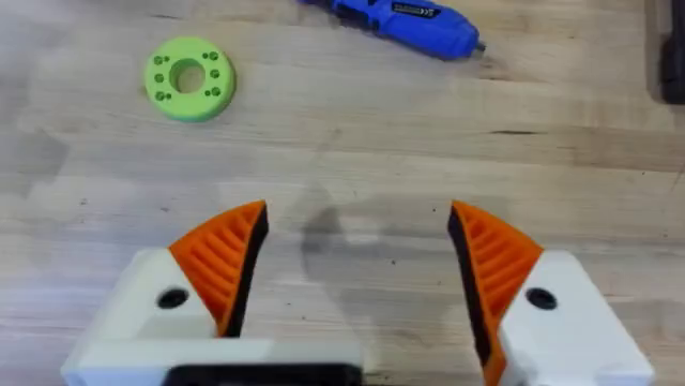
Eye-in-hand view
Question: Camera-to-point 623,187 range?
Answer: 44.0 cm.

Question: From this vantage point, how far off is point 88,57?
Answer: 43.2 cm.

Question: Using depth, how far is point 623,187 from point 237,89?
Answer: 44.7 cm.

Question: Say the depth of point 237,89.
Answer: 43.5 cm.

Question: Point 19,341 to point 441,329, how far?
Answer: 44.5 cm.

